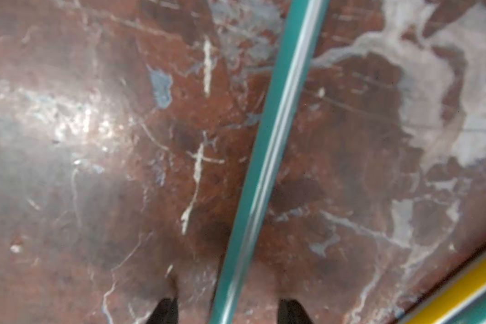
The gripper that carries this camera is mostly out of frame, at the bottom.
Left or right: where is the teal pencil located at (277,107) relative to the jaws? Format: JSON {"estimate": "right"}
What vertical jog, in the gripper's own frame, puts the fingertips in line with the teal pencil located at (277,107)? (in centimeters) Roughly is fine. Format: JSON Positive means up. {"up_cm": 6}
